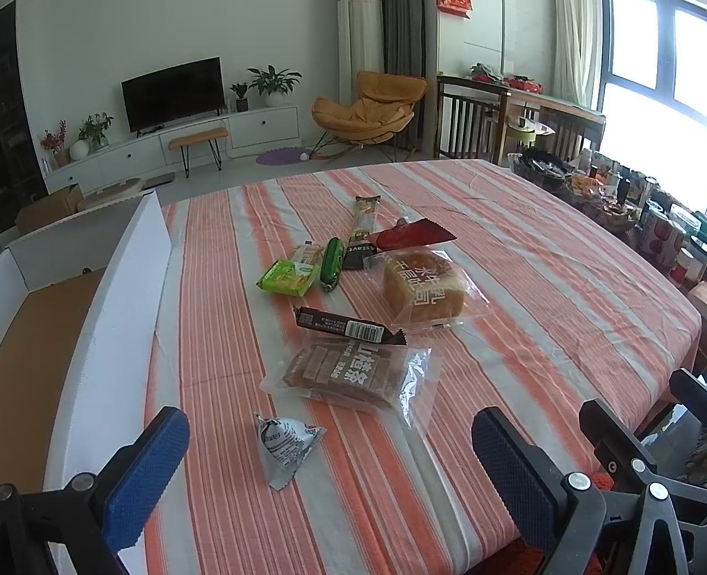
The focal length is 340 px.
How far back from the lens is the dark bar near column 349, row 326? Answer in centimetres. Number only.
29.4
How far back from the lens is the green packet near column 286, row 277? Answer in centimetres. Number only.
36.4
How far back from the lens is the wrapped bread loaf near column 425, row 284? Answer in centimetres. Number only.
31.0
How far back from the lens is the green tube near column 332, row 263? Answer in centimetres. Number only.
39.8
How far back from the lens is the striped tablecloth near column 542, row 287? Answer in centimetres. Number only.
40.0
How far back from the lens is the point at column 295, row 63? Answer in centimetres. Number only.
246.7
